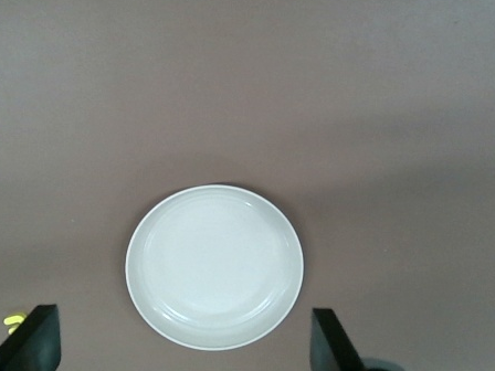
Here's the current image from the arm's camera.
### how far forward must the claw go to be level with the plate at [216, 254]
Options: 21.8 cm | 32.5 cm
32.5 cm

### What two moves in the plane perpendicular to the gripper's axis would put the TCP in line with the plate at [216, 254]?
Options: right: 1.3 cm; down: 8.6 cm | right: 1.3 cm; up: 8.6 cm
right: 1.3 cm; down: 8.6 cm

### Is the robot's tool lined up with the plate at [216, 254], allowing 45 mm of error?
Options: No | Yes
No

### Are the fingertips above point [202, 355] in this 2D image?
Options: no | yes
yes

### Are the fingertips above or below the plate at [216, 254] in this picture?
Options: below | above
below

